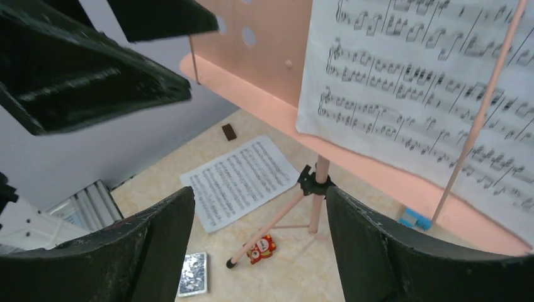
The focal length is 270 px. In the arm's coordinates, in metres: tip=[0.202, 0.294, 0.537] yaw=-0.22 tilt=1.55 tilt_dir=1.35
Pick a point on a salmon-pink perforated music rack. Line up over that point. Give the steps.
Salmon-pink perforated music rack: at (250, 72)
Going straight down, the gripper lands: below the picture
Gap right in the picture ≈ -0.017 m
Gap up in the picture ≈ 0.184 m
Picture right, in the arm's axes = (cos(yaw), sin(yaw)) = (cos(-0.22), sin(-0.22)) = (0.976, -0.218)
Picture up, in the arm's axes = (-sin(yaw), cos(yaw)) = (0.218, 0.976)
Move = gap right * picture right + gap up * picture up = -0.017 * (0.976, -0.218) + 0.184 * (0.218, 0.976) = (0.024, 0.183) m
Goal = tip + move = (0.202, 0.294) + (0.024, 0.183) = (0.226, 0.477) m
Distance to move = sqrt(0.024^2 + 0.183^2) = 0.185 m
Lined up before the move (within 0.02 m)? 0.185 >= 0.02, so no
